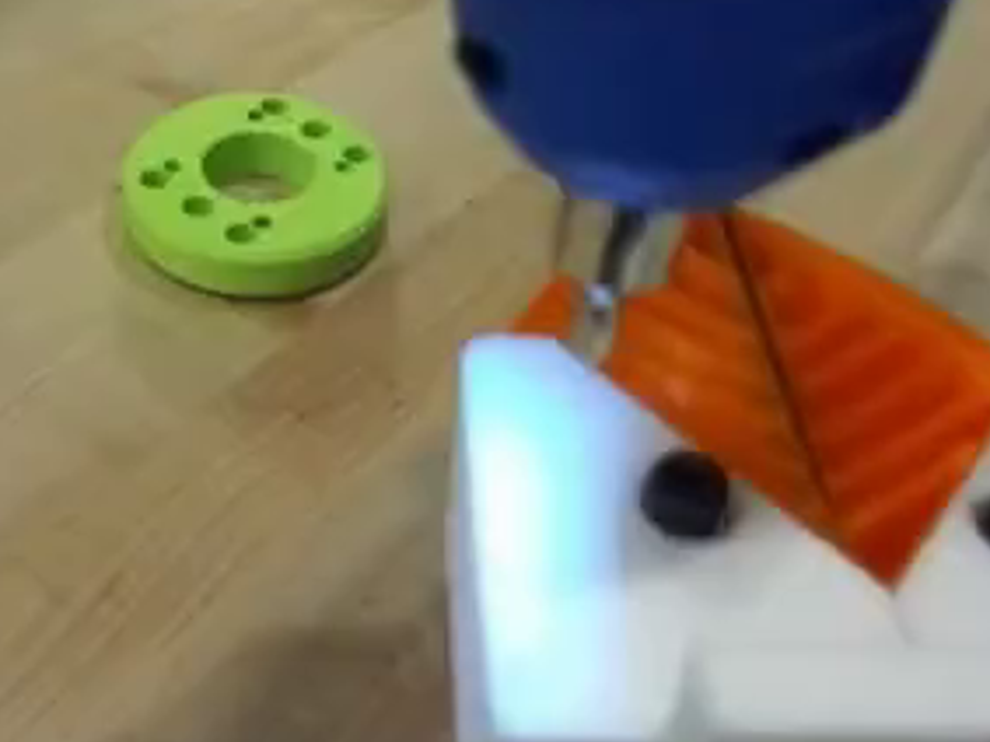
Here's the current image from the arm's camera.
(1) will need to grip the bright green disc, how wide is it
Solution: roughly 83 millimetres
(2) What's the z-distance of the bright green disc from the camera?
Solution: roughly 442 millimetres
